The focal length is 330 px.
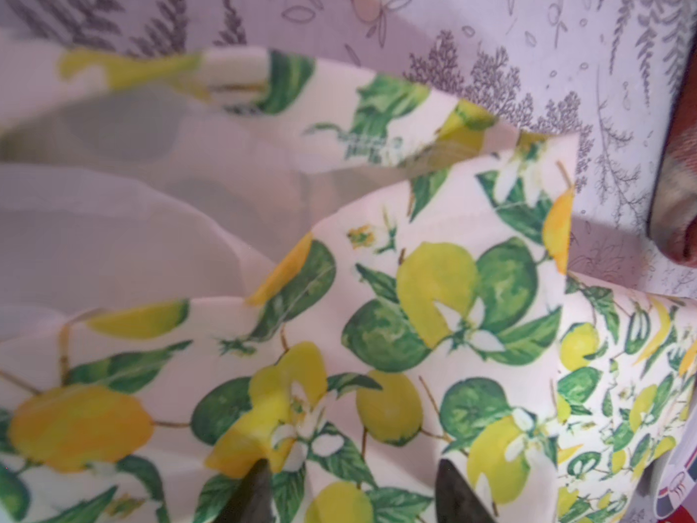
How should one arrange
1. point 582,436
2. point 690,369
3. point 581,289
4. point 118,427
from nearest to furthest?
point 118,427, point 581,289, point 582,436, point 690,369

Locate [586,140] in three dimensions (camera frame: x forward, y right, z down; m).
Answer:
(0.164, 0.116, -0.055)

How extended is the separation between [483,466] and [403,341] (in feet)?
0.15

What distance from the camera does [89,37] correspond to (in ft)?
0.25

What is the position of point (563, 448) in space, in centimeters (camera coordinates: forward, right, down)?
(14.6, 10.0, 8.1)

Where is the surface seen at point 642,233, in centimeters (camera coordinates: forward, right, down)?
(21.2, 19.0, -1.6)

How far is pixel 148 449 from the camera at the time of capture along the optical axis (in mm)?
77

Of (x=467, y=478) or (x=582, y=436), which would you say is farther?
(x=582, y=436)

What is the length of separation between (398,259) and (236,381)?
0.166 ft

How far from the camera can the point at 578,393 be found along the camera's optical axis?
13.4cm

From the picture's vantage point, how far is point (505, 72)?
0.433 ft

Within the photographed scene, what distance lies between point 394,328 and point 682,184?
218 millimetres

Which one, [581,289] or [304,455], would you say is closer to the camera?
[304,455]

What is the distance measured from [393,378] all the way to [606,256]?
0.18m

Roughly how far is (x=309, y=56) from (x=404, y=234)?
2.15 inches

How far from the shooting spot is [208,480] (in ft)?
0.27

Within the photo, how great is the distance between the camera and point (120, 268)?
0.08 meters

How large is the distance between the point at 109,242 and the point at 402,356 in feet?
0.26

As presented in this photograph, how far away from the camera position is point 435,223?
0.291 ft

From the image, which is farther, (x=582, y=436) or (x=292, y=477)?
(x=582, y=436)

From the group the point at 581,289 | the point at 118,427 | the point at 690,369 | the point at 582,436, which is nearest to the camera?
the point at 118,427

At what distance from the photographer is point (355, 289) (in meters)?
0.09

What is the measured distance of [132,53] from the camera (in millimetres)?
80
